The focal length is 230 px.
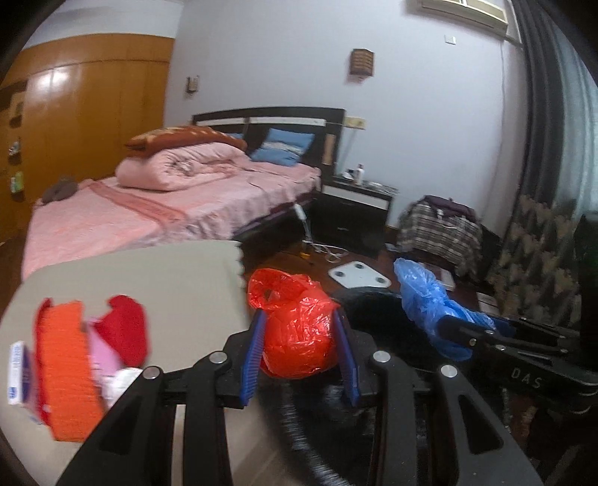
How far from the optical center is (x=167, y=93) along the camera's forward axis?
236.0 cm

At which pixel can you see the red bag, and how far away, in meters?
(299, 328), 0.111 meters

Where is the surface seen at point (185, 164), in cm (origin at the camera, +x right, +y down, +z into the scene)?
(-60.7, -48.5, 105.3)

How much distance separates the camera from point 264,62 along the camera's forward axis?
164.4 centimetres

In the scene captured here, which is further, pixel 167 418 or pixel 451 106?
pixel 451 106

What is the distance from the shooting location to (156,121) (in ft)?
8.177

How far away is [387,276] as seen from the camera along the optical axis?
4.510 ft

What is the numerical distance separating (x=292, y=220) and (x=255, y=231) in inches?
13.43

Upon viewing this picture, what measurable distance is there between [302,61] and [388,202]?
4.898 ft

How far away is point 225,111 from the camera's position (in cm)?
202.9

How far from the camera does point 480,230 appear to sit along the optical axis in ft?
4.005

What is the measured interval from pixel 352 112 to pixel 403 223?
0.966 metres

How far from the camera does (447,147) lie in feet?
4.304

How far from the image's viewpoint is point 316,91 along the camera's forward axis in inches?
62.29

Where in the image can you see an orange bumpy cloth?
[66,374]

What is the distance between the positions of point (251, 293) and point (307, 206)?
1.492 metres

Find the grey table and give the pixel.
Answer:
(168, 277)

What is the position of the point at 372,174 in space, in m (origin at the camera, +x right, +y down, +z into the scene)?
(0.582, -0.635, 1.670)

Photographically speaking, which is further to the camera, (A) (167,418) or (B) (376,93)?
(B) (376,93)

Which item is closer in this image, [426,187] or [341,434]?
[341,434]
